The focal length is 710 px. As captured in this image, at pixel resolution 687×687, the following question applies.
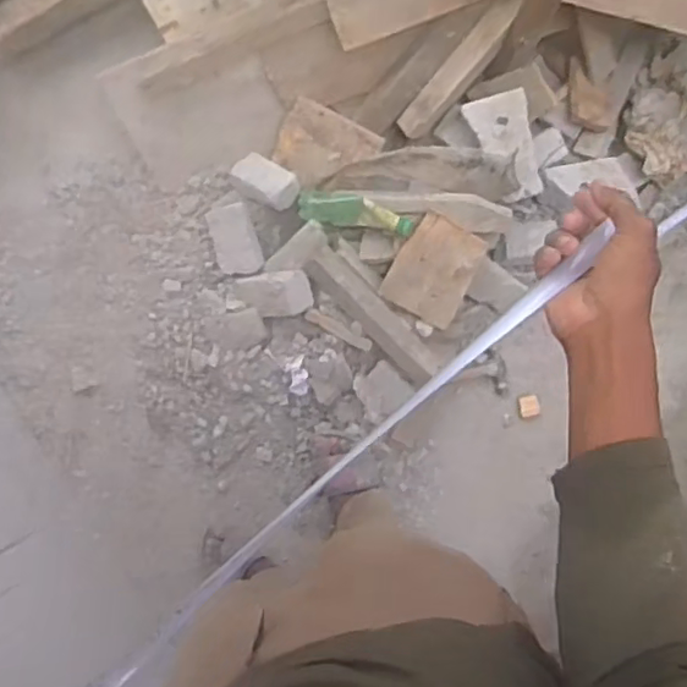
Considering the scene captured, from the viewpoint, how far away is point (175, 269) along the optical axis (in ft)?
4.640

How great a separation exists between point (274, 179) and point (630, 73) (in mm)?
801

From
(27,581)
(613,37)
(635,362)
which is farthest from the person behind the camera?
(613,37)

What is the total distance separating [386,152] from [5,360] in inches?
33.54

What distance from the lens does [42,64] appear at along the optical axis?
143.4 cm

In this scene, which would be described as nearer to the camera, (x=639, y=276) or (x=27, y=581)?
(x=639, y=276)

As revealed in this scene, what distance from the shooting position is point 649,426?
0.479 meters

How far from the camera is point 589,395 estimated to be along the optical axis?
0.497 metres

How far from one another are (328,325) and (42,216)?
0.631 metres

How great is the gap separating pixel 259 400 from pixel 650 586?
1036 mm

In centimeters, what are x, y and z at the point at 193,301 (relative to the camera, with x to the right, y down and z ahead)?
(-29.4, -8.3, 141.3)

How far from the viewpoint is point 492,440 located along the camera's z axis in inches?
58.42

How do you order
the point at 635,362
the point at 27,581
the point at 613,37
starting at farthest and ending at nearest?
the point at 613,37 → the point at 27,581 → the point at 635,362

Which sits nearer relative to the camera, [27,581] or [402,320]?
[27,581]

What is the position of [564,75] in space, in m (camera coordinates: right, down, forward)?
(0.469, -0.569, 1.487)

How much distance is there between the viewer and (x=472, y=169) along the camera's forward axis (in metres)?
1.363

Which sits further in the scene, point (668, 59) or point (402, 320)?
point (668, 59)

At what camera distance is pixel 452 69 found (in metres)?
1.337

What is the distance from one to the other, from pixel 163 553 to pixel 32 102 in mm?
946

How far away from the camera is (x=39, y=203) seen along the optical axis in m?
1.480

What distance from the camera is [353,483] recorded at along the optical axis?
1445 mm

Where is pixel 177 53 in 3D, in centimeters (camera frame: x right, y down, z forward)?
(-30.1, -53.0, 131.9)

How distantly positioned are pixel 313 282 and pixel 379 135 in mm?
332
